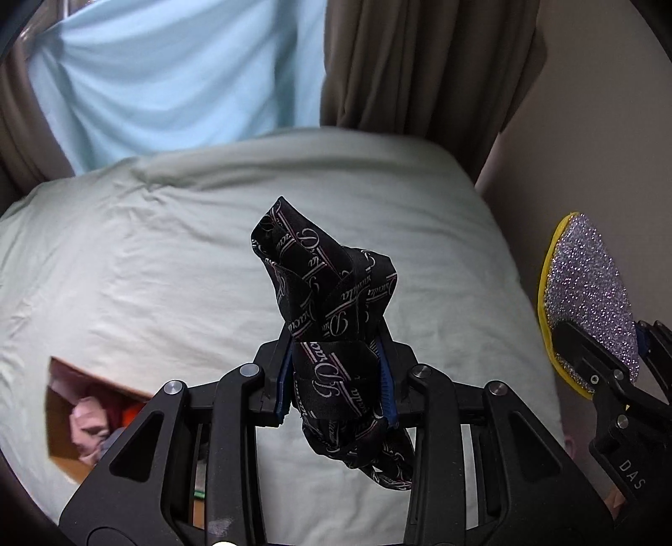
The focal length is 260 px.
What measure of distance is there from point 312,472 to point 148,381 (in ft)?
0.853

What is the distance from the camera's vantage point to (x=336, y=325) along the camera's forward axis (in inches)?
3.64

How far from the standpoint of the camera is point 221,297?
362mm

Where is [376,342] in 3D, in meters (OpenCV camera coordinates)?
(0.017, 0.033, 0.102)

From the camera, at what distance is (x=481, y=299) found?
1.259 ft

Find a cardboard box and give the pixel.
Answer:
(63, 424)

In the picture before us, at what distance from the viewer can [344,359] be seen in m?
0.083

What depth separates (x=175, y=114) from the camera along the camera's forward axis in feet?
2.128

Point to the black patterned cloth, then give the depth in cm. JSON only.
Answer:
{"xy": [328, 303], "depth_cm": 9.3}

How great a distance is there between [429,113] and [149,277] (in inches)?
30.50

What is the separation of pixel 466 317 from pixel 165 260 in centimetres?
51.7

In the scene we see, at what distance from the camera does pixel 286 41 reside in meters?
0.546

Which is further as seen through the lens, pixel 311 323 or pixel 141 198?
pixel 141 198

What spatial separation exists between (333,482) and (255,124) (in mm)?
946

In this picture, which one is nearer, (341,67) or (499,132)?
(341,67)

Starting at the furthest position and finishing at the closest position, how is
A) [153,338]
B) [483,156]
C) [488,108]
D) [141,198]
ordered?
[483,156]
[488,108]
[141,198]
[153,338]

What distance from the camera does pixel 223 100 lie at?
2.171 feet

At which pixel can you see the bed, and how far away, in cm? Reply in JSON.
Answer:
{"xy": [177, 261], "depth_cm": 38.9}

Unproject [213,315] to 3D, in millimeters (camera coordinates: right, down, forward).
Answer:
(-181, 80, 345)

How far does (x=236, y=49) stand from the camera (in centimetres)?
53.1
